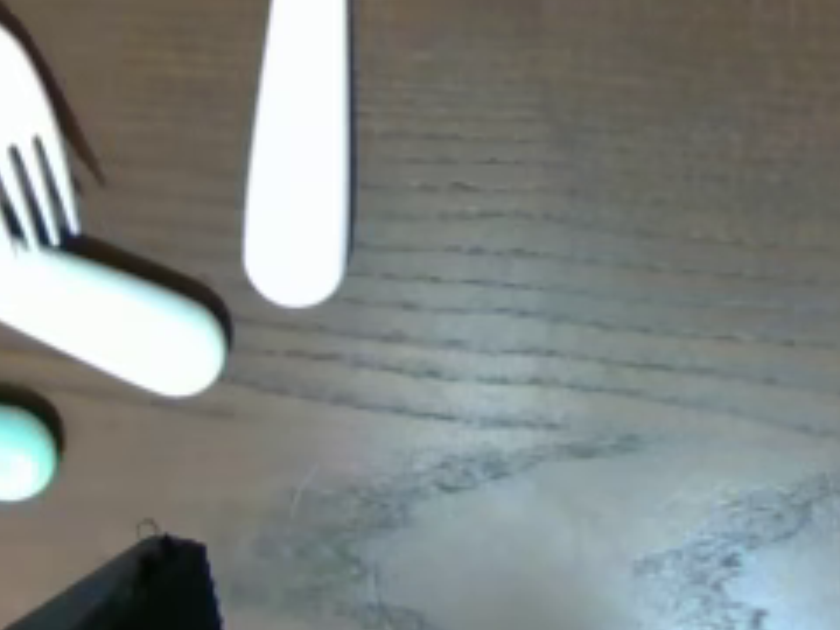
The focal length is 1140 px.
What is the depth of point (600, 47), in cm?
23.7
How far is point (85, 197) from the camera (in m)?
0.245
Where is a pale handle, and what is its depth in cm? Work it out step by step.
Location: (302, 124)
Opposite edges: (265, 56), (349, 61)
Size in the image = √((349 − 265)² + (61 − 56)²) = 84 px
Actual size ≈ 1.8 cm
Distance from the camera = focal length × actual size ÷ size in the image = 1140 × 1.8 ÷ 84 = 24.4 cm
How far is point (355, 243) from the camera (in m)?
0.246
